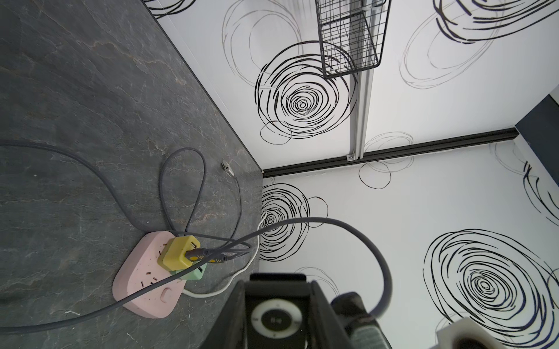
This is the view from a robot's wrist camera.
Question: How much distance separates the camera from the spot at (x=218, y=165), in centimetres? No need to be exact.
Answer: about 53 centimetres

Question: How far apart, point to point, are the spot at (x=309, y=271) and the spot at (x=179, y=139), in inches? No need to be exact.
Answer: about 23 inches

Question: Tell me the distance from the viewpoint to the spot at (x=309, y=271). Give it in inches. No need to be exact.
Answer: about 28 inches

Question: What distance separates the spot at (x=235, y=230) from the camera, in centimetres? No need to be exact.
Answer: about 57 centimetres

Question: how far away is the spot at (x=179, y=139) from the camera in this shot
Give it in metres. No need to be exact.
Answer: about 0.40 metres

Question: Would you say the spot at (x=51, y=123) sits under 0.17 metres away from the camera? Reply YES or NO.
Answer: NO

